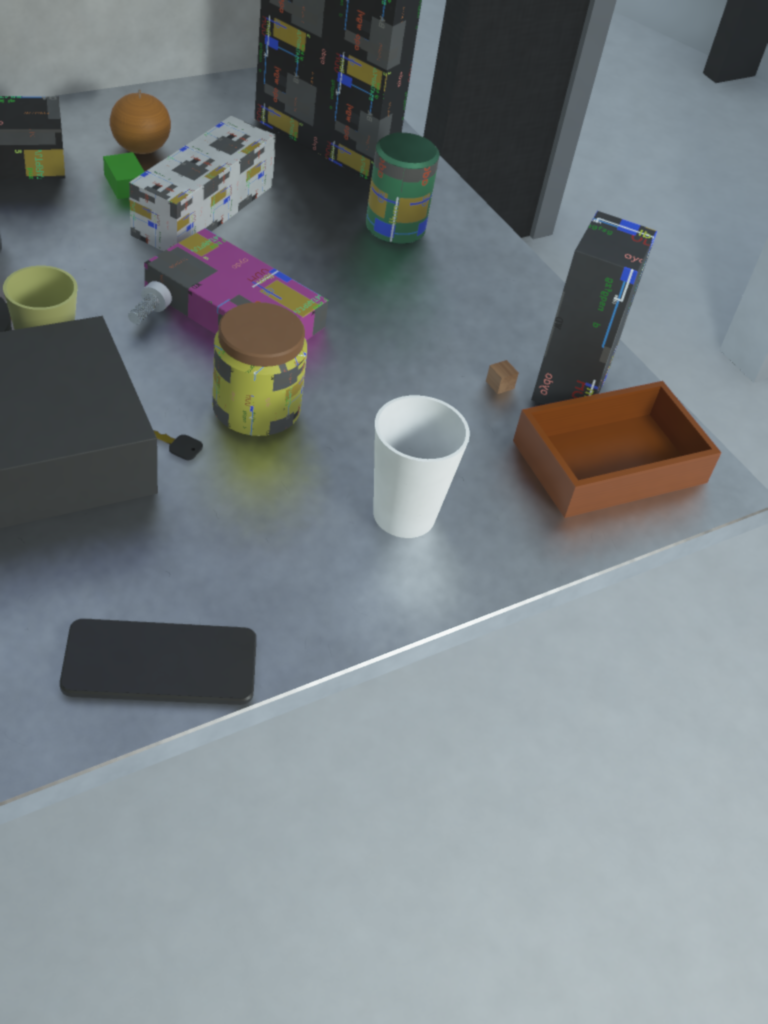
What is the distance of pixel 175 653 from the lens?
993mm

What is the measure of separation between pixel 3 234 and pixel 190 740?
0.69 m

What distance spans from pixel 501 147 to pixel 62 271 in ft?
4.93

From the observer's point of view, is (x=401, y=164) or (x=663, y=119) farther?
(x=663, y=119)

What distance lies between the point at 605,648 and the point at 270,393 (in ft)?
3.23

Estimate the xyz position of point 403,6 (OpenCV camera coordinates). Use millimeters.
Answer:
(22, -578, 1373)

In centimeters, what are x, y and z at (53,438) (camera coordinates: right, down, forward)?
(-28.9, -6.4, 105.2)

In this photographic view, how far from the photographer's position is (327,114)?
1.51 meters

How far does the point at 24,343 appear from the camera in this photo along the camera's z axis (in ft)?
3.71

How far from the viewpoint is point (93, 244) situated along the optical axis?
136.6 cm

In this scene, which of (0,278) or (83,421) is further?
(0,278)

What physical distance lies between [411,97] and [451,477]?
7.401 feet

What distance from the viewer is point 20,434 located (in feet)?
3.44

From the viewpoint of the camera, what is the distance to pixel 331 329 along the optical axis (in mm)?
1318

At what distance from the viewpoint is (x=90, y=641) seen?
990 millimetres

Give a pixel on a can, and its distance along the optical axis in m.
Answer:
(401,187), 1.382 m

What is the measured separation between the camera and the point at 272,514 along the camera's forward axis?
1.12m

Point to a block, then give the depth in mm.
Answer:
(502, 376), 1266 mm

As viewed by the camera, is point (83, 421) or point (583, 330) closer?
point (83, 421)
